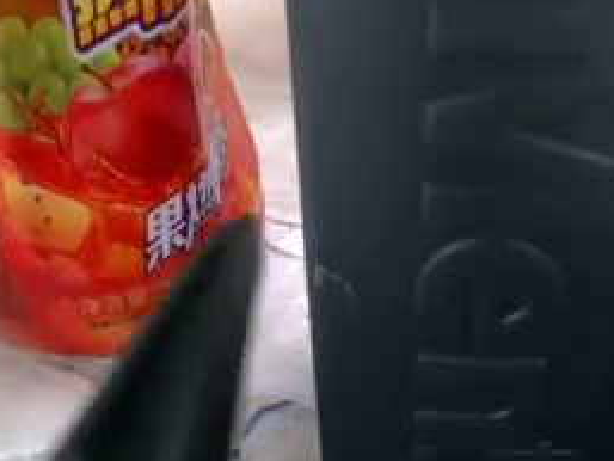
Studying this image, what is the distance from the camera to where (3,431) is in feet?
0.480

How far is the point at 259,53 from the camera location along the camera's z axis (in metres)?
0.250

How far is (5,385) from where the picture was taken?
0.506ft

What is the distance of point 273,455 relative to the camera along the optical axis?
139 mm

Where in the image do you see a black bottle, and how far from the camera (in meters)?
(555, 197), 0.058 meters

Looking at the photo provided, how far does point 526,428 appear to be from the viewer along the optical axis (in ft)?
0.242

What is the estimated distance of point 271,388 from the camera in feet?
0.496

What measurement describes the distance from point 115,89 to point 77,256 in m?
0.031

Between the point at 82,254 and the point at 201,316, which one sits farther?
the point at 82,254

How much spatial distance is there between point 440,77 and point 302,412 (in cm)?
10.3

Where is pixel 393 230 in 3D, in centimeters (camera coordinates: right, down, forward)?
(0.7, 0.0, 6.2)

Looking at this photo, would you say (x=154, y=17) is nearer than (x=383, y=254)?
No

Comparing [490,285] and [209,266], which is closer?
[490,285]

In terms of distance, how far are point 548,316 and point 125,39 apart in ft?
0.286

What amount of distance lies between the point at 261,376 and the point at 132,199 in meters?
0.042

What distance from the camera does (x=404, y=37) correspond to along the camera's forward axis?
5.3 centimetres

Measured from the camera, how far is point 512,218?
2.36 inches

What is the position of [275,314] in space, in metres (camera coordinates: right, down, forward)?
(-0.006, 0.018, 0.167)
